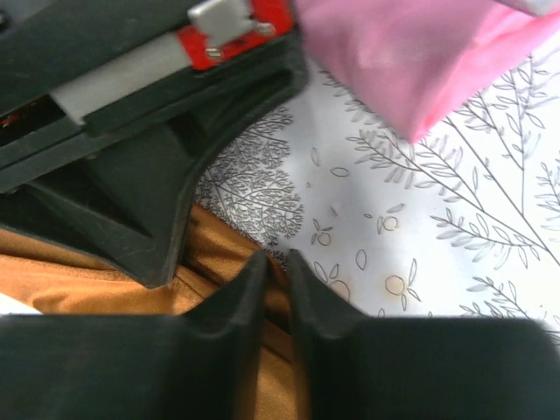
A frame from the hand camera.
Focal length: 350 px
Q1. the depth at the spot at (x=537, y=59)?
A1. approx. 5.1in

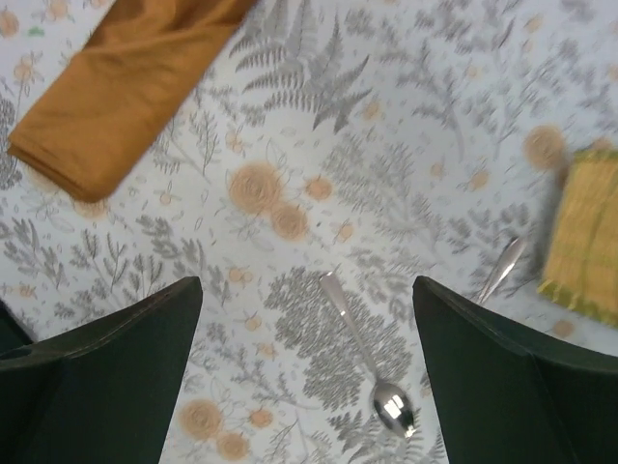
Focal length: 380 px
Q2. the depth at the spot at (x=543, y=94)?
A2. approx. 13.3in

